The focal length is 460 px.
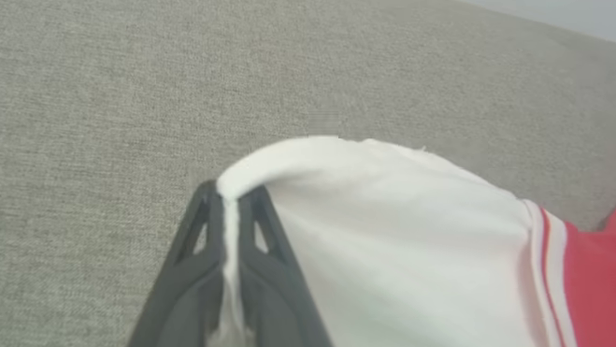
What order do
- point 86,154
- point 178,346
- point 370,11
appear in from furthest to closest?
point 370,11 > point 86,154 > point 178,346

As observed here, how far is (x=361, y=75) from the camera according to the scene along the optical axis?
284mm

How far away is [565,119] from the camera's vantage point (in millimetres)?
330

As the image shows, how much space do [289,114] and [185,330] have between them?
0.589ft

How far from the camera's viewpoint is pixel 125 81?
215 mm

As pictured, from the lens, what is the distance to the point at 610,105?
0.37m

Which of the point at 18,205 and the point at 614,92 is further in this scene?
the point at 614,92

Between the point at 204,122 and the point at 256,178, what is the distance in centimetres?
12.4

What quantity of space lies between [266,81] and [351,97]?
0.163 ft

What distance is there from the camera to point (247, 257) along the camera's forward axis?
0.08m

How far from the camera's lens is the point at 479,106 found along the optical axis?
0.993 feet

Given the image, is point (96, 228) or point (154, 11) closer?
point (96, 228)

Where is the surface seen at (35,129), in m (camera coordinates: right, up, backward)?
(-0.115, 0.019, -0.179)

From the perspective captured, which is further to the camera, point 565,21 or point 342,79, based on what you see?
point 565,21

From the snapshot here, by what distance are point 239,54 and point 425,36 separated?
163 mm

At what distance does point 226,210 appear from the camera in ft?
0.30

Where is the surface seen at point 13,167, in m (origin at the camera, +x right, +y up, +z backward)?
(-0.115, 0.002, -0.165)

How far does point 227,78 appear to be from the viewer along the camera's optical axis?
0.24m

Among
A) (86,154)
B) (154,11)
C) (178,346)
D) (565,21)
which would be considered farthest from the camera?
(565,21)

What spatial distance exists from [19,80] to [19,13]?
59mm

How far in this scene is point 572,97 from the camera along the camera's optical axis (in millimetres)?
359

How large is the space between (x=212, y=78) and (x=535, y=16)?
0.62m

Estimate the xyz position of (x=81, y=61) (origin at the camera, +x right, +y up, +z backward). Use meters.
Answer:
(-0.113, 0.057, -0.215)
